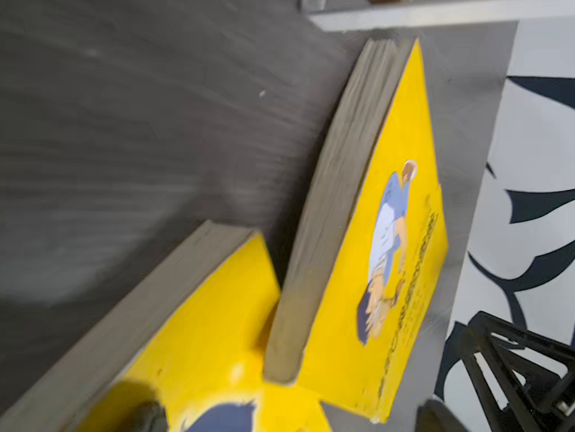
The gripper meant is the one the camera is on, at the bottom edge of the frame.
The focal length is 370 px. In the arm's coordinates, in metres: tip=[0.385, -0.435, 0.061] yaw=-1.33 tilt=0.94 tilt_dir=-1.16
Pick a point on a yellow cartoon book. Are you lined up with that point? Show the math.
Yellow cartoon book: pixel (372, 243)
Spot straight below the gripper: (212, 379)
Error right in the picture ~ 0.088 m
Error up in the picture ~ 0.011 m
Picture right, in the arm's axes = (cos(yaw), sin(yaw)) = (cos(-1.33), sin(-1.33)) = (0.238, -0.971)
Picture up, in the arm's axes = (-sin(yaw), cos(yaw)) = (0.971, 0.238)
Move = error right * picture right + error up * picture up = 0.088 * (0.238, -0.971) + 0.011 * (0.971, 0.238) = (0.032, -0.083) m
Target = tip + move = (0.385, -0.435) + (0.032, -0.083) = (0.417, -0.518) m
Length of the move = sqrt(0.032**2 + (-0.083)**2) = 0.089 m
Lined up (within 0.02 m)? 0.089 >= 0.02, so no
